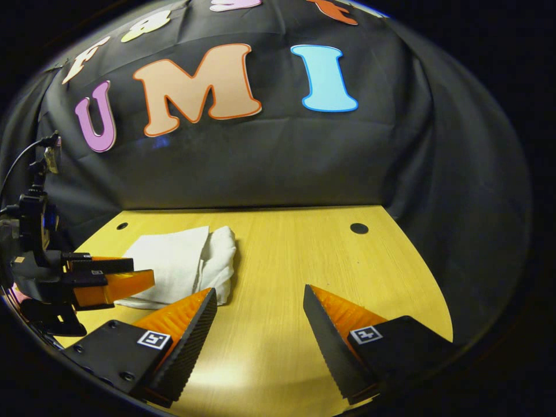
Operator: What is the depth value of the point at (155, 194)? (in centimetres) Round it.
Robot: 54 centimetres
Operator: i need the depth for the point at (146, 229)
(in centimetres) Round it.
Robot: 50 centimetres
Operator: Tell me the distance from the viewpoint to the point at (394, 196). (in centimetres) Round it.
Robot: 58 centimetres
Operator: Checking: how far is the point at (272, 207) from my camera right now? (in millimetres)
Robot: 619 millimetres
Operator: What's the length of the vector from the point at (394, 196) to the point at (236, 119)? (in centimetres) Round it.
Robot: 59 centimetres
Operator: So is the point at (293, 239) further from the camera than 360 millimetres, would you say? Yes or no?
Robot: yes
